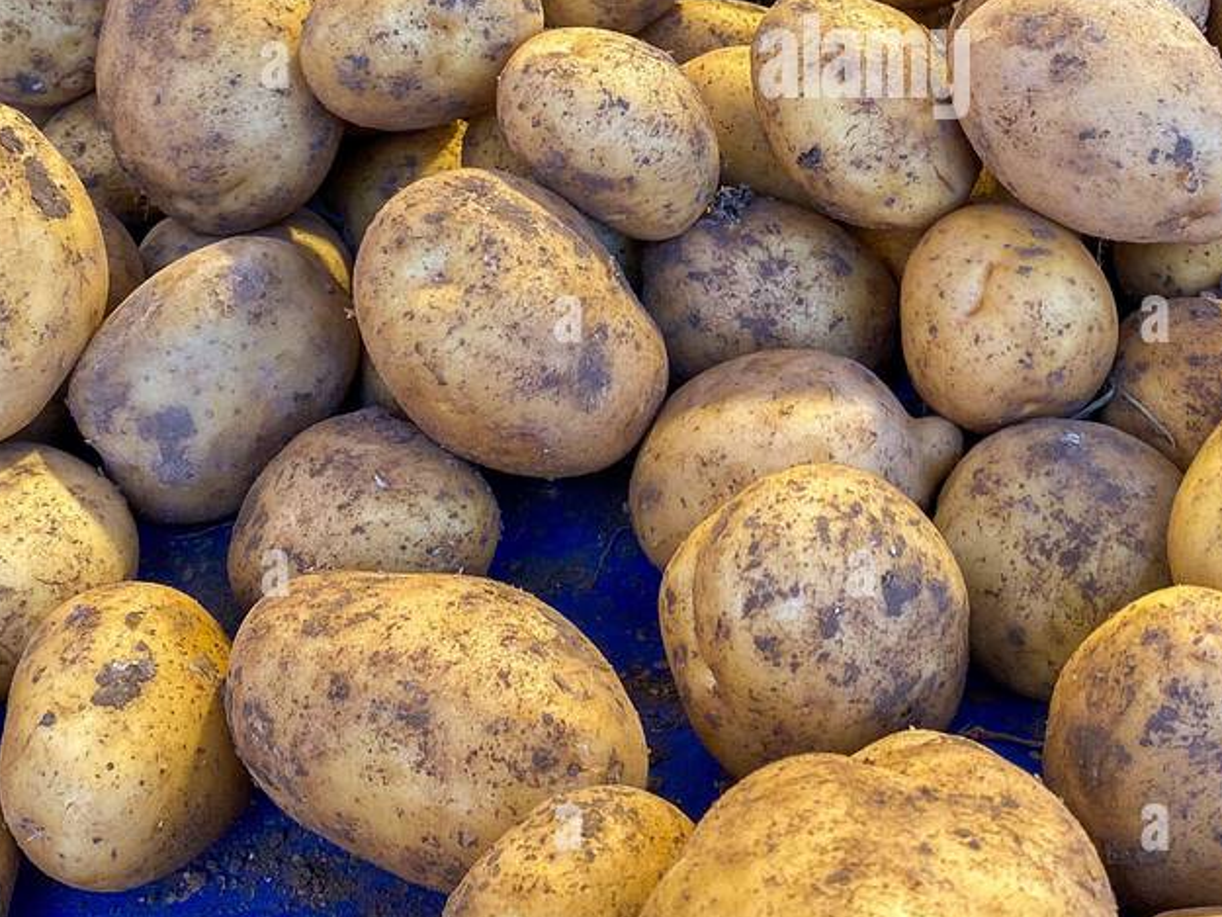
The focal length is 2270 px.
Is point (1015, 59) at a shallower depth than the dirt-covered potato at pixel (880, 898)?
no
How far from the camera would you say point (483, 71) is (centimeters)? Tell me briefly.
In camera coordinates, point (483, 71) has a depth of 69.4 cm.
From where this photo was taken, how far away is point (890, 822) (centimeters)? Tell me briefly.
Along the camera's viewing axis, point (890, 822) is 52.1 cm out.
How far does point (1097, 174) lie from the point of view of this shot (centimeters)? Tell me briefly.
Point (1097, 174) has a depth from the camera of 65.9 cm.
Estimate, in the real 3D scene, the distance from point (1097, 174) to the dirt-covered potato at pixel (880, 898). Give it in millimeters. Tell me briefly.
The Euclidean distance from point (1097, 174) to the dirt-covered potato at pixel (880, 898) measures 232 mm.
